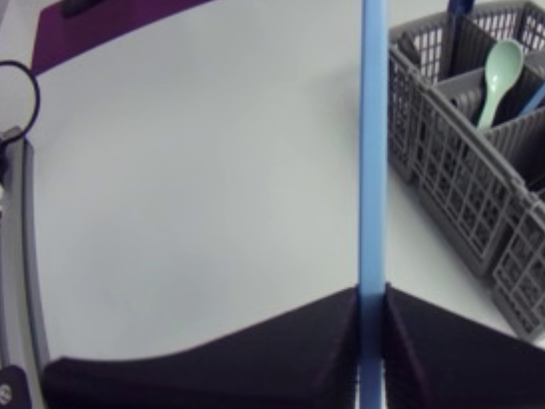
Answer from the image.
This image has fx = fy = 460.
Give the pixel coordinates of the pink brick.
There isn't a pink brick in this view.
Range to the pale green spoon (inches)? Tell me briefly.
The depth of the pale green spoon is 10.4 inches.
From this vantage point, how far off is the point at (308,62) (inches)? Answer in a sentence.
Judging by eye, the point at (308,62) is 18.7 inches from the camera.
